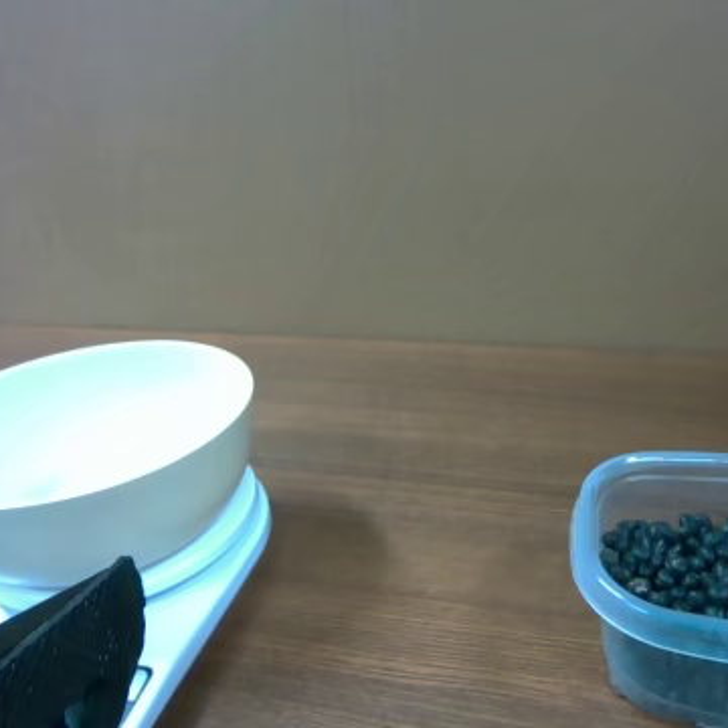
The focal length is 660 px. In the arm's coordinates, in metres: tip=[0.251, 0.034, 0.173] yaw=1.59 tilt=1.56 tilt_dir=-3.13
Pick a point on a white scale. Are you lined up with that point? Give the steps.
White scale: pixel (193, 583)
Spot straight below the gripper: below the image
Offset right in the image ≈ -0.139 m
Offset up in the image ≈ 0.177 m
Image right, in the arm's axes = (cos(yaw), sin(yaw)) = (cos(1.59), sin(1.59)) = (-0.019, 1.000)
Image up, in the arm's axes = (-sin(yaw), cos(yaw)) = (-1.000, -0.019)
Move = offset right * image right + offset up * image up = -0.139 * (-0.019, 1.000) + 0.177 * (-1.000, -0.019) = (-0.174, -0.142) m
Goal = tip + move = (0.251, 0.034) + (-0.174, -0.142) = (0.077, -0.108) m
Distance to move = sqrt((-0.174)^2 + (-0.142)^2) = 0.225 m
Lined up (within 0.02 m)? 0.225 >= 0.02, so no
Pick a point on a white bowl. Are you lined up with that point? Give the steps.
White bowl: pixel (67, 468)
Spot straight below the gripper: below the image
Offset right in the image ≈ -0.237 m
Offset up in the image ≈ 0.250 m
Image right, in the arm's axes = (cos(yaw), sin(yaw)) = (cos(1.59), sin(1.59)) = (-0.019, 1.000)
Image up, in the arm's axes = (-sin(yaw), cos(yaw)) = (-1.000, -0.019)
Move = offset right * image right + offset up * image up = -0.237 * (-0.019, 1.000) + 0.250 * (-1.000, -0.019) = (-0.245, -0.242) m
Goal = tip + move = (0.251, 0.034) + (-0.245, -0.242) = (0.006, -0.208) m
Distance to move = sqrt((-0.245)^2 + (-0.242)^2) = 0.344 m
Lined up (within 0.02 m)? 0.344 >= 0.02, so no
